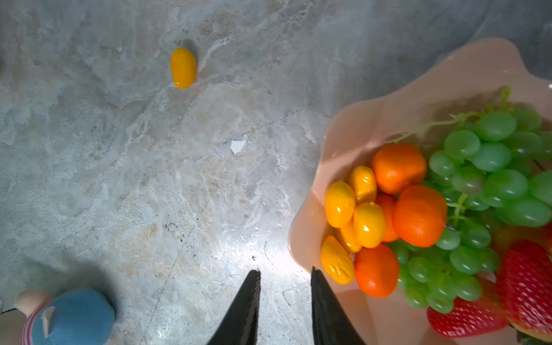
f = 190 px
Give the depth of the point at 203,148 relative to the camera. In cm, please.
23.6 cm or so.
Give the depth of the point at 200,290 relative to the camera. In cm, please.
25.9 cm or so.
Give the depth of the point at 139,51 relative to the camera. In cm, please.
23.8 cm or so.
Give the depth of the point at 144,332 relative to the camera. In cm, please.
28.4 cm or so.
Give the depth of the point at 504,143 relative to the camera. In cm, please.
12.7 cm or so.
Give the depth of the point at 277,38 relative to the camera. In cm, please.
20.7 cm or so.
